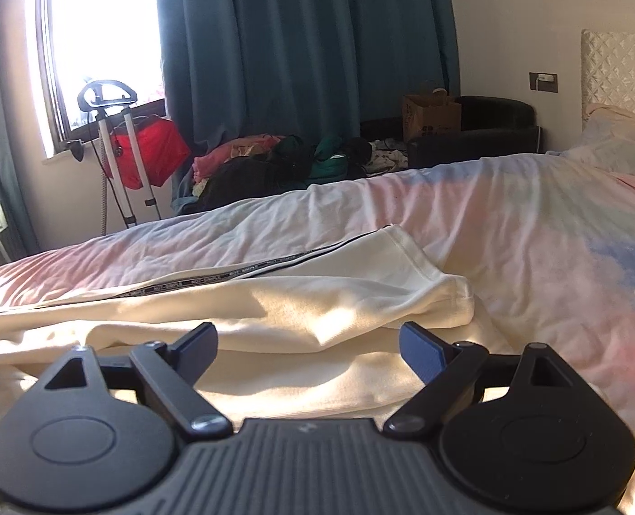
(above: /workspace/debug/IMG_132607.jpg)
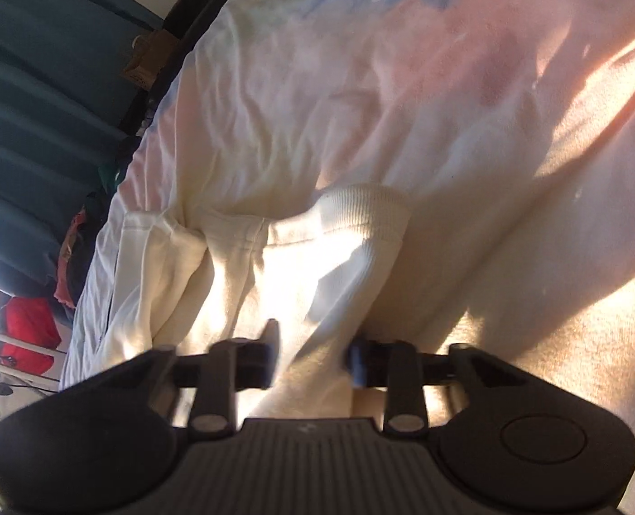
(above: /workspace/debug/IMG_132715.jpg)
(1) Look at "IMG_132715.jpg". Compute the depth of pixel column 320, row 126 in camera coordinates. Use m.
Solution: about 0.24 meters
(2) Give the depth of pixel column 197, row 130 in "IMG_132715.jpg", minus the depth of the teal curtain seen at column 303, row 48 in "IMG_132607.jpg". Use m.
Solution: -1.04 meters
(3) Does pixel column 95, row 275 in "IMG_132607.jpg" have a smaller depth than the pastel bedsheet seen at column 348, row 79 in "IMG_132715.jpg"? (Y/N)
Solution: N
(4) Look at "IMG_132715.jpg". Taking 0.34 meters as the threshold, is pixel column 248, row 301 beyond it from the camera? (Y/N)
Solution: N
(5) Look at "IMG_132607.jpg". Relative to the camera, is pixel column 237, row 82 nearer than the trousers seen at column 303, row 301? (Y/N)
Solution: N
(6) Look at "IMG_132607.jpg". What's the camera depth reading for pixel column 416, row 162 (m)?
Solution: about 1.12 meters
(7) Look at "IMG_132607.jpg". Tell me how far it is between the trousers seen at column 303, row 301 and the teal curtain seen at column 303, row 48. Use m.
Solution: about 1.53 meters
